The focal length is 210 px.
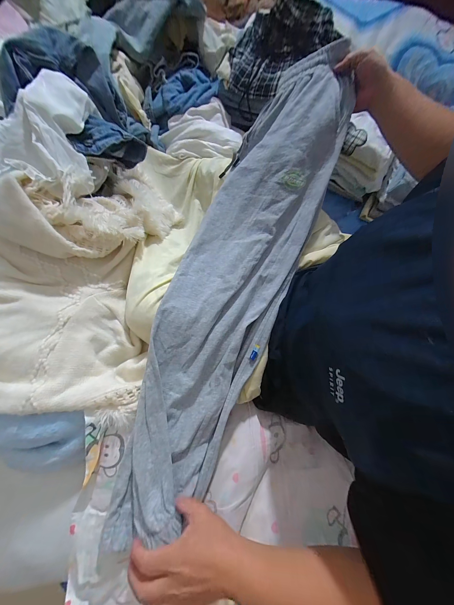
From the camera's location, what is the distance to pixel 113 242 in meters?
0.403

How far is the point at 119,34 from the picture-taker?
512mm

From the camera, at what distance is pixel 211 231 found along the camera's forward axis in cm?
43.2

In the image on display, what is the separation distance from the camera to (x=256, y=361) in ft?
1.290

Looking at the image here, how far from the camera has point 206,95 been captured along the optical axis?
60.0 centimetres

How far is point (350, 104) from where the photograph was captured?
40.8 centimetres

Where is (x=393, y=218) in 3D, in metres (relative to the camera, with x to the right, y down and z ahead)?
(0.192, -0.097, 0.240)

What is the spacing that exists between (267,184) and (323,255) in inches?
7.38

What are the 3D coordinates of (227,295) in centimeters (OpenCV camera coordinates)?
(0.1, -1.4, 39.6)

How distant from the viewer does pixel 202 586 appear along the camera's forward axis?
0.792 ft

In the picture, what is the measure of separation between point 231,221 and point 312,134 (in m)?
0.219

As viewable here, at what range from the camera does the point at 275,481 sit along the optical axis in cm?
39.2

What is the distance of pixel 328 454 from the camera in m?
0.396

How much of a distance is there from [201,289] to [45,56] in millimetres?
531

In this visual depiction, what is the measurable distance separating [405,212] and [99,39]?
0.725m

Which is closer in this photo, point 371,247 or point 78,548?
point 371,247

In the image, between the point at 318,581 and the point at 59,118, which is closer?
the point at 318,581

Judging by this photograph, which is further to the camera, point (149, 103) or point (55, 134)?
point (149, 103)

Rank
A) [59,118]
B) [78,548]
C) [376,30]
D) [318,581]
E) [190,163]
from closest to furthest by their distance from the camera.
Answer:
[318,581] → [78,548] → [59,118] → [190,163] → [376,30]

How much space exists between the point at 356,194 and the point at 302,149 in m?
0.365

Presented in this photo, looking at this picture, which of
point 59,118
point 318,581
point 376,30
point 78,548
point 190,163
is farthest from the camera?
point 376,30

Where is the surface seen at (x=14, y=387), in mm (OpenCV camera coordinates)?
(-314, 125, 307)

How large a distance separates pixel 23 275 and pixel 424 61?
126.0 cm
